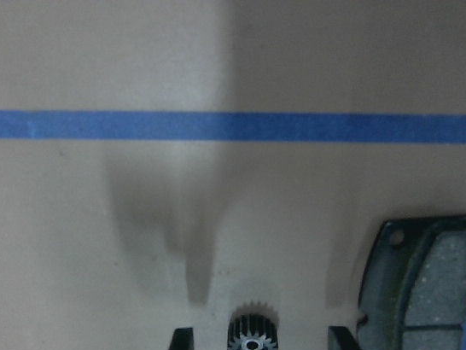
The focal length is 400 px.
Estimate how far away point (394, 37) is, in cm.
12.4
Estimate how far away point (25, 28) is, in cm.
12.5
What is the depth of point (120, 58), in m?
0.128
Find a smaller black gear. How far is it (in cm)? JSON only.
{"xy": [253, 341], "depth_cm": 16.8}
